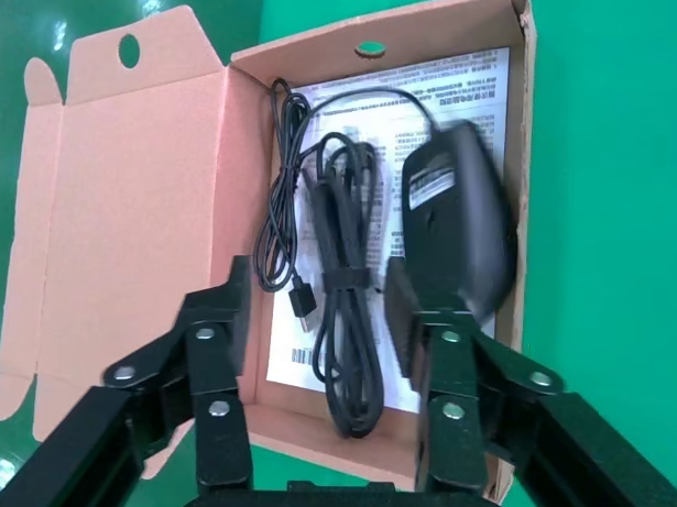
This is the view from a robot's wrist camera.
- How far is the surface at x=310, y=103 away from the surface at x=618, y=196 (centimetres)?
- Approx. 18.0 cm
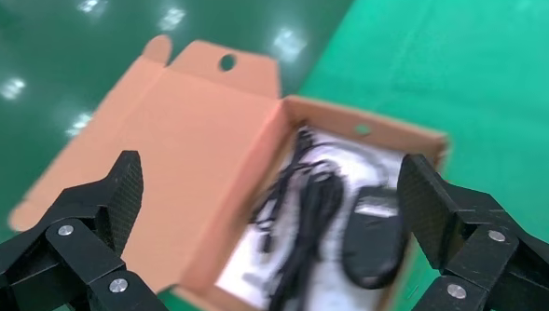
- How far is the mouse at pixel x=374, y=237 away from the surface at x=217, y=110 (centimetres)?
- Approx. 22.1 cm
